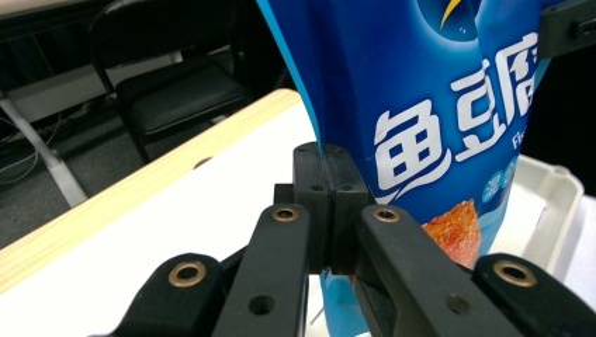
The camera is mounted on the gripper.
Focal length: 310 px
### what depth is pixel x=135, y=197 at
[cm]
About 41.9 cm.

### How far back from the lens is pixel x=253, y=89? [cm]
Approximately 115.5 cm.

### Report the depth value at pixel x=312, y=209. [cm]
Roughly 8.4 cm from the viewpoint.

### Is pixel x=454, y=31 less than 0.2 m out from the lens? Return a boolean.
True

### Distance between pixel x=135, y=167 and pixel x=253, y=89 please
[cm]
~72.0 cm

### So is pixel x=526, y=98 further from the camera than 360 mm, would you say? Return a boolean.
False

